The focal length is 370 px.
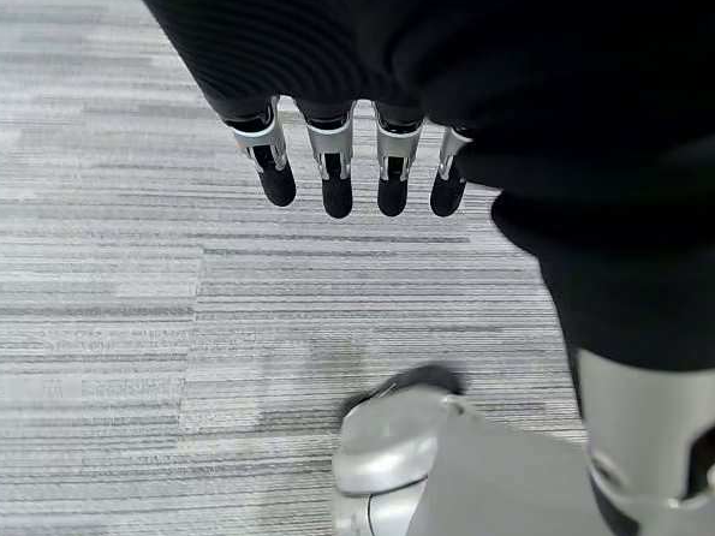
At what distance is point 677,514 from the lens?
0.084 m

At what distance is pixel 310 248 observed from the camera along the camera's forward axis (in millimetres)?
632

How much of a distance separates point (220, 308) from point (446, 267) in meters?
0.377

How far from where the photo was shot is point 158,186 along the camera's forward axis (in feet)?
2.126

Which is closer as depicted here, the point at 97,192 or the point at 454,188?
the point at 454,188

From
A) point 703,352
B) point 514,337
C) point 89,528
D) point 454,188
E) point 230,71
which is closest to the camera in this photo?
point 703,352

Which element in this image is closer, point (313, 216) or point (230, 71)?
point (230, 71)

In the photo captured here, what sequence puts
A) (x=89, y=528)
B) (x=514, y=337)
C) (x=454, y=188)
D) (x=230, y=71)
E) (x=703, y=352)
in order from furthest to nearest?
1. (x=514, y=337)
2. (x=89, y=528)
3. (x=454, y=188)
4. (x=230, y=71)
5. (x=703, y=352)

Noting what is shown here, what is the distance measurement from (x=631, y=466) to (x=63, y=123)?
0.890m

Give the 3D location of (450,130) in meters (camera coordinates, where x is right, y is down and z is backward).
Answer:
(0.033, -0.049, -0.136)

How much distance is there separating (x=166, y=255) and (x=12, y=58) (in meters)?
0.544

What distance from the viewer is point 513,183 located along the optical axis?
6.4 centimetres

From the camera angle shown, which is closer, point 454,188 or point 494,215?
point 494,215

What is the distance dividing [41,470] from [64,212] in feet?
1.257

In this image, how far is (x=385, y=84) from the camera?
0.084 m

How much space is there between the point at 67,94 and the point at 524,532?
36.69 inches

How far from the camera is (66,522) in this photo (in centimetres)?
44.2

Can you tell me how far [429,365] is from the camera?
569 millimetres

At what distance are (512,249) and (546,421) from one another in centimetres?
29.2

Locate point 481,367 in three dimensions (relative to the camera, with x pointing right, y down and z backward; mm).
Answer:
(194, 156, -579)

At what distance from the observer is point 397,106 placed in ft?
0.364

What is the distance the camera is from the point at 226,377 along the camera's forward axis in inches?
20.84

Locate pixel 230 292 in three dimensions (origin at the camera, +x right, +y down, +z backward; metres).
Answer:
(-0.198, 0.039, -0.583)
